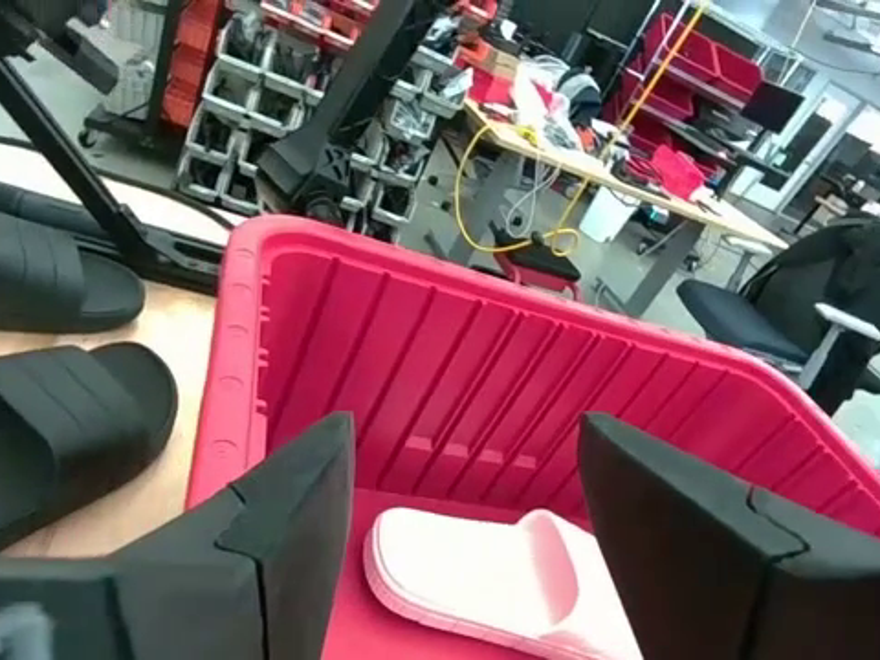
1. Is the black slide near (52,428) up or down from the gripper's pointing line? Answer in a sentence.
For pointing at the black slide near (52,428), the required vertical shift in the end effector's frame is down.
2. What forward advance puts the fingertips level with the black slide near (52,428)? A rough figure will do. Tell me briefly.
20 centimetres.
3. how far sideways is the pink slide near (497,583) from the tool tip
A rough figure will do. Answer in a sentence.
That's 5 centimetres to the right.
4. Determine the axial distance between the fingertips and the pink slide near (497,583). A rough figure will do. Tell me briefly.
About 23 centimetres along the axis.
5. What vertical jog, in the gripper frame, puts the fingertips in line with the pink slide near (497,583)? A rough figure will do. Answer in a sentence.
The gripper's vertical error to the pink slide near (497,583), expressed in its own frame, is 26 centimetres down.
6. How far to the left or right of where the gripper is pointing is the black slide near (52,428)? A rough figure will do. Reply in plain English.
Roughly 22 centimetres to the left for the black slide near (52,428).
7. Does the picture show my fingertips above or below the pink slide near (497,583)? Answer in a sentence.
The fingertips appear above the pink slide near (497,583) in the picture.
